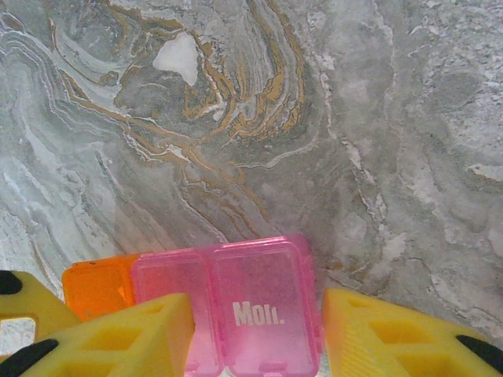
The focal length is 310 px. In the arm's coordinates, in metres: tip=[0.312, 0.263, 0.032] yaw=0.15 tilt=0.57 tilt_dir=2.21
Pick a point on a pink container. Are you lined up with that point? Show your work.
Pink container: at (250, 288)
Where the gripper would land: (256, 304)
Offset right in the picture ≈ 0.000 m
Offset up in the picture ≈ 0.006 m
Picture right, in the arm's axes = (cos(yaw), sin(yaw)) = (cos(0.15), sin(0.15)) = (0.989, 0.149)
Picture up, in the arm's axes = (-sin(yaw), cos(yaw)) = (-0.149, 0.989)
Move = offset right × picture right + offset up × picture up = 0.000 × (0.989, 0.149) + 0.006 × (-0.149, 0.989) = (-0.001, 0.006) m
New position = tip + move = (0.312, 0.263) + (-0.001, 0.006) = (0.311, 0.269) m
Length of the move = √((-0.001)² + 0.006²) = 0.006 m
Lined up (within 0.02 m)? 0.006 < 0.02, so yes
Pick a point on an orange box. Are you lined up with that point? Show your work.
Orange box: at (97, 286)
Where the gripper would land: (256, 304)
Offset right in the picture ≈ -0.053 m
Offset up in the picture ≈ 0.004 m
Picture right, in the arm's axes = (cos(yaw), sin(yaw)) = (cos(0.15), sin(0.15)) = (0.989, 0.149)
Picture up, in the arm's axes = (-sin(yaw), cos(yaw)) = (-0.149, 0.989)
Move = offset right × picture right + offset up × picture up = -0.053 × (0.989, 0.149) + 0.004 × (-0.149, 0.989) = (-0.053, -0.004) m
New position = tip + move = (0.312, 0.263) + (-0.053, -0.004) = (0.259, 0.259) m
Length of the move = √((-0.053)² + (-0.004)²) = 0.053 m
Lined up (within 0.02 m)? 0.053 ≥ 0.02, so no
